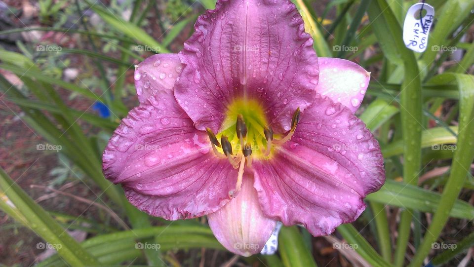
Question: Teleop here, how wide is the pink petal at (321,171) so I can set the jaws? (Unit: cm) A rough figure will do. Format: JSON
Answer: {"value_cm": 6}

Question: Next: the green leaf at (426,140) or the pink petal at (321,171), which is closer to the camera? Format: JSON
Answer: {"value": "pink petal"}

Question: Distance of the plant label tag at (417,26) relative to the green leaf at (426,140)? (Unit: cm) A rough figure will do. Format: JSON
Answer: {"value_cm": 8}

